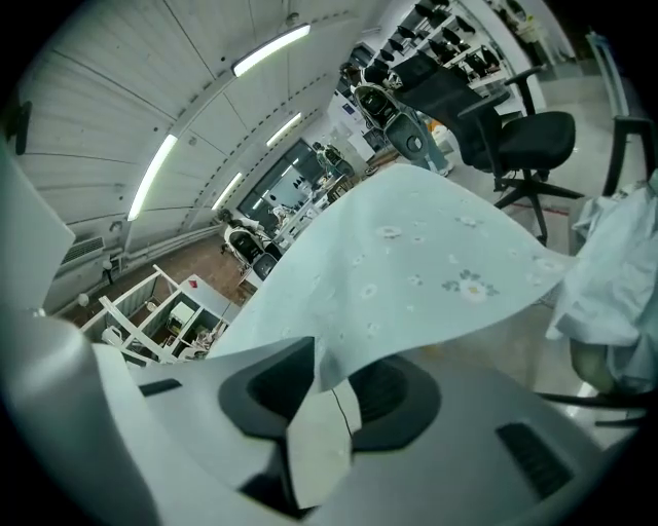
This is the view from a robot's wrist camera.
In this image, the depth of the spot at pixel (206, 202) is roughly 318 centimetres.
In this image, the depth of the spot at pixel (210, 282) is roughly 312 centimetres.
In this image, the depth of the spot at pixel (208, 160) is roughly 231 centimetres.
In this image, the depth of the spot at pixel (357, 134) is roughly 440 centimetres.
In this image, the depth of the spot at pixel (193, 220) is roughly 311 centimetres.
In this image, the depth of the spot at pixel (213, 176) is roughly 288 centimetres.
